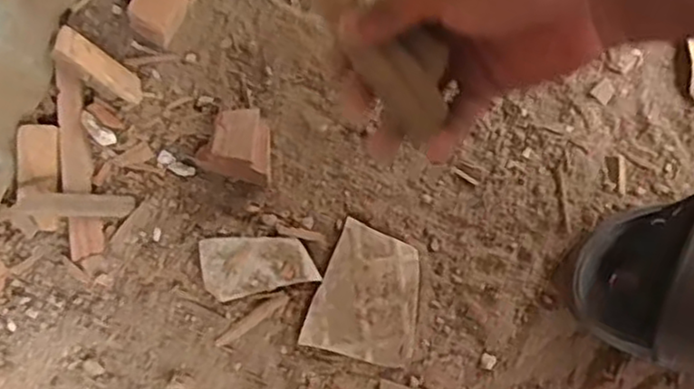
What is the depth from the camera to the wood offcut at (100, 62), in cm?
49.1
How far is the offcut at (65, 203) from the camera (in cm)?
46.4
